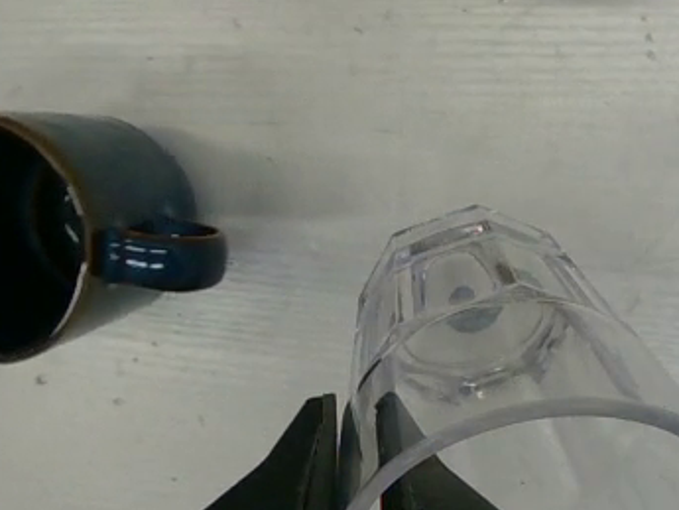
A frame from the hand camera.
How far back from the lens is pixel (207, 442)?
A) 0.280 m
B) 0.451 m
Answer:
A) 0.280 m
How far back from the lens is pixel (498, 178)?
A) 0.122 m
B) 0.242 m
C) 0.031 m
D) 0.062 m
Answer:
B) 0.242 m
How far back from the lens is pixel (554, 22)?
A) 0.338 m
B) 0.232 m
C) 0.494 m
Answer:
B) 0.232 m
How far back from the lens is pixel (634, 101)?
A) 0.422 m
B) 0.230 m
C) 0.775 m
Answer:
B) 0.230 m
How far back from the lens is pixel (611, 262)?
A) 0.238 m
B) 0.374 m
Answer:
A) 0.238 m
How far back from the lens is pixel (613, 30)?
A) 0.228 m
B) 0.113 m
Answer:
A) 0.228 m
